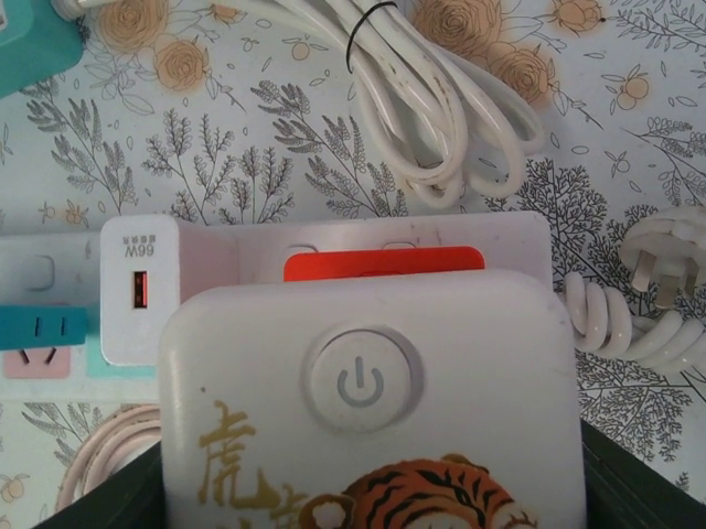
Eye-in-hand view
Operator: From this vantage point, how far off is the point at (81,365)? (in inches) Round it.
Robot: The depth is 9 in.
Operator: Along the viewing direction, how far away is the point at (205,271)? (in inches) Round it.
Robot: About 7 in from the camera.
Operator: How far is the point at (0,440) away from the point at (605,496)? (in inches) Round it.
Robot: 12 in or so.
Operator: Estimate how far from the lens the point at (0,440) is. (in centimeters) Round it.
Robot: About 26 cm from the camera.
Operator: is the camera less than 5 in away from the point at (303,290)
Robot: yes
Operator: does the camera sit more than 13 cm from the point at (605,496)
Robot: no
